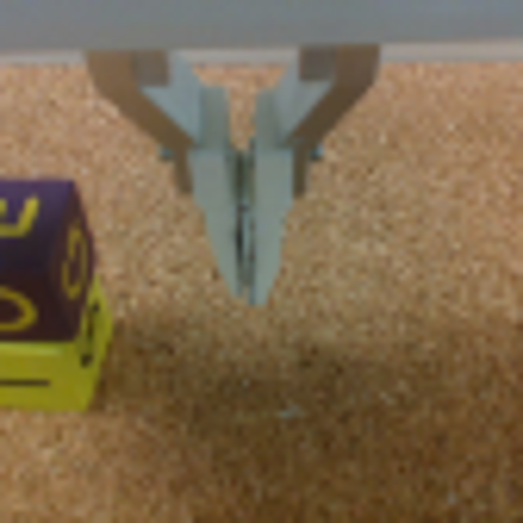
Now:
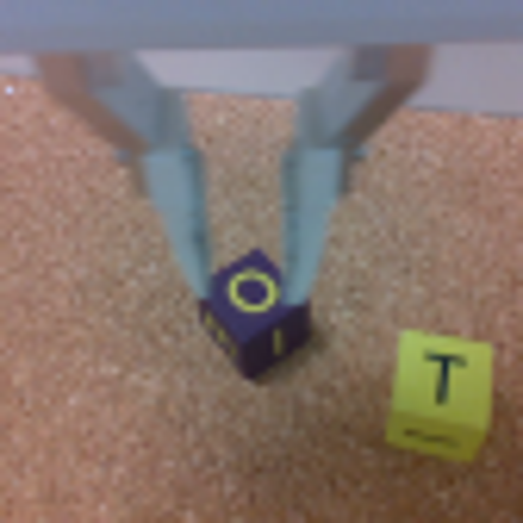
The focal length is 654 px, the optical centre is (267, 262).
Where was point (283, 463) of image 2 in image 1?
out of view
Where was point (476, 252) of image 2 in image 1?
[141, 187]
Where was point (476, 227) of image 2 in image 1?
[146, 163]
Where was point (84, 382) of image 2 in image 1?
out of view
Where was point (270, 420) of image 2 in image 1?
out of view
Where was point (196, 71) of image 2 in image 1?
out of view
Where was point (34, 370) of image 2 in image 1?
out of view
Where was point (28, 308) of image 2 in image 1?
out of view
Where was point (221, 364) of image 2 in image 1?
out of view
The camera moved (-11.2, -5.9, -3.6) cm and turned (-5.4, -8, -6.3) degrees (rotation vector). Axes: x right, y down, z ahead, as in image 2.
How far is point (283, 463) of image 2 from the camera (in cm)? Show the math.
Match in image 1: out of view, so can't triangulate
Estimated depth ≈ 26.7 cm
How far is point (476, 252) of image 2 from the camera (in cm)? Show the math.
Match in image 1: (141, 187)
Lens distortion: small
Corrected for the turn = (141, 187) rotated by (5.4, 8, 6.3) degrees = (245, 117)
Parallax in x = 245 - 476 = -231 px
Pixels from centre = 245 - 267 = -22 px
Depth = (focal length · move right - pixels from centre · move ahead) / parallax = (654 · (-11.2) - (-22) · (-3.6)) / (-231) = (-7324.8 - 79.2) / (-231) = -7404 / (-231) = 32.1 cm
